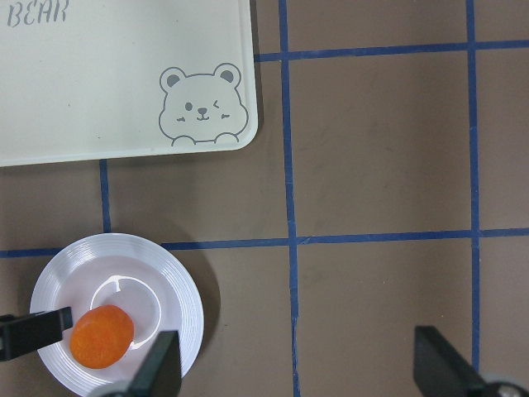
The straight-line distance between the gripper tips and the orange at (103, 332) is 37cm.
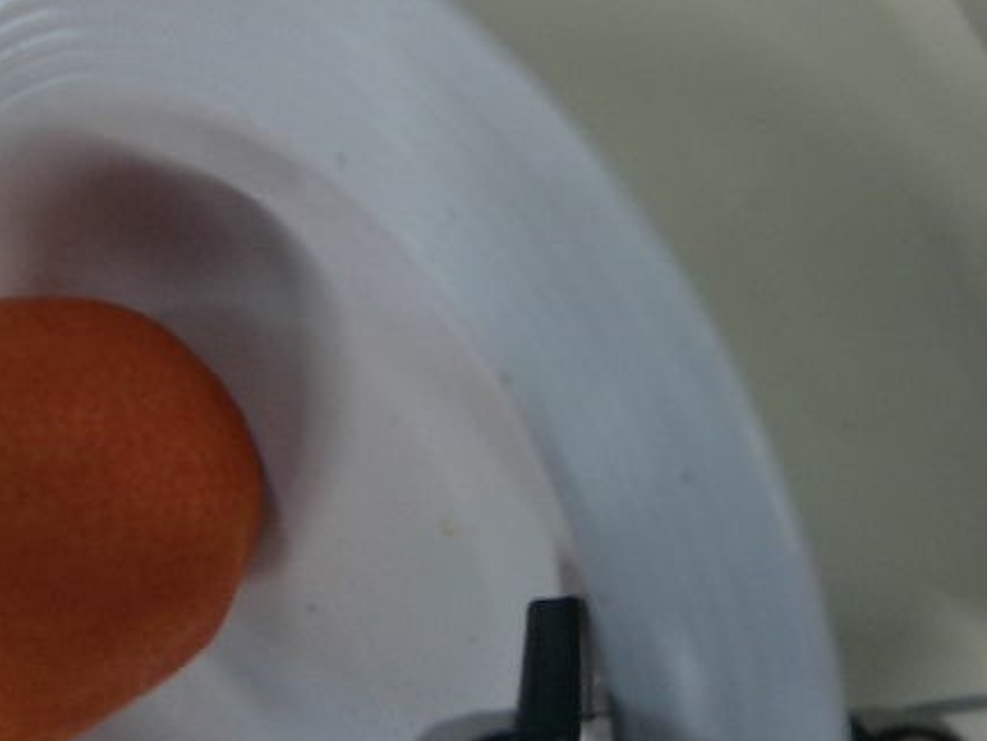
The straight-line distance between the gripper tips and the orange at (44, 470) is 9cm.
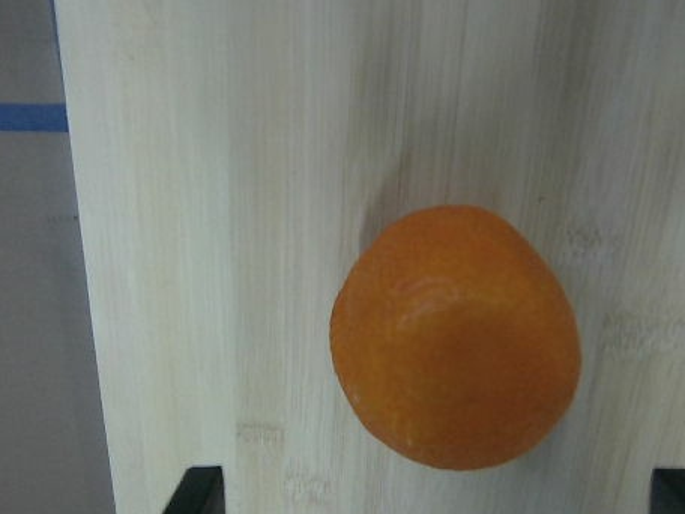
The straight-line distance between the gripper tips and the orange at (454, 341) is 4cm.
